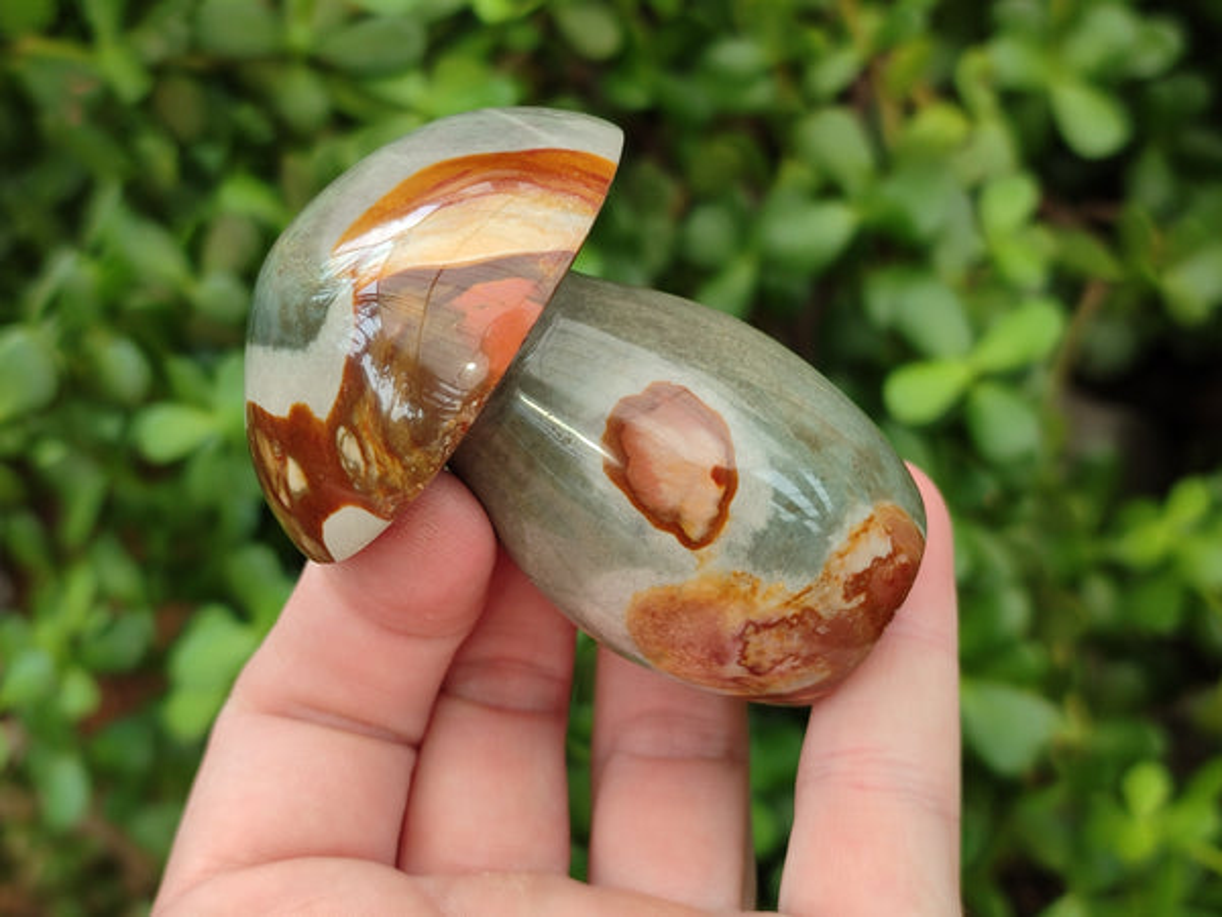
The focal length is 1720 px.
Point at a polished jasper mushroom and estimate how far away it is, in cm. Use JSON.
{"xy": [571, 414], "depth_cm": 18.0}
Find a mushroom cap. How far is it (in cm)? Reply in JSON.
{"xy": [410, 308], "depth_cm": 16.8}
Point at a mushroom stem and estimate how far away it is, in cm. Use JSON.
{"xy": [691, 490], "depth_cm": 17.8}
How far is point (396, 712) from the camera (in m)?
0.198
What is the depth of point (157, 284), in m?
0.213
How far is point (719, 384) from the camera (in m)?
0.180
